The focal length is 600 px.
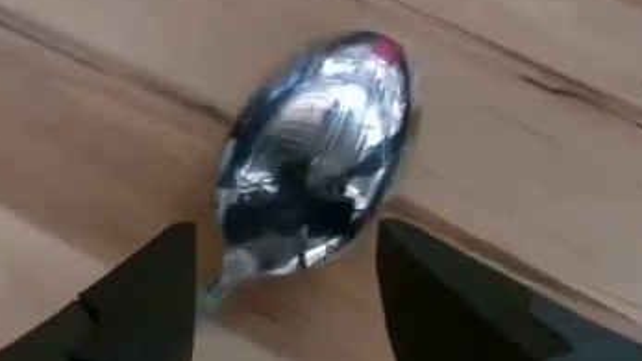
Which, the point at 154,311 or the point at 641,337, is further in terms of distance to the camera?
the point at 641,337

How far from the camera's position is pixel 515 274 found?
0.14 m

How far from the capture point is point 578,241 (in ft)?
0.47

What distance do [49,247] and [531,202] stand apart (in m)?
0.11

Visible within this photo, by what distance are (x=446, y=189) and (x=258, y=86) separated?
48 millimetres

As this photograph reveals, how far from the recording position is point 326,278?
0.465 ft

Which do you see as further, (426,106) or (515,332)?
(426,106)

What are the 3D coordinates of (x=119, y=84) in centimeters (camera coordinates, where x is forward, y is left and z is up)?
(13.1, 4.6, 2.2)

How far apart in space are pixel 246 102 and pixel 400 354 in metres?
0.06

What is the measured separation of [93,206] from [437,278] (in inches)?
3.40

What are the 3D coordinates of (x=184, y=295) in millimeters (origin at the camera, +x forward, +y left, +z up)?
(86, 20, -17)

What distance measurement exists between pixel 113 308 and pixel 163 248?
0.02 meters

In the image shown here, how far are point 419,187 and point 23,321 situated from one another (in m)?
0.10

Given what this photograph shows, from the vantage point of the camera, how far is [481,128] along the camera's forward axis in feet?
0.45

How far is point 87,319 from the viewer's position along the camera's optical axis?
0.07m

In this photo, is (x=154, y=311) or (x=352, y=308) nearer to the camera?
(x=154, y=311)

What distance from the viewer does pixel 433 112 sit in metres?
0.14

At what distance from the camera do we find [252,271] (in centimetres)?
12.8

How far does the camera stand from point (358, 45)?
0.13 metres

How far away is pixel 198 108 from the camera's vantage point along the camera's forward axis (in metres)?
0.13

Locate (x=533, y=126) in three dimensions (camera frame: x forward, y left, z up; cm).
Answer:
(13.7, -4.5, 1.2)
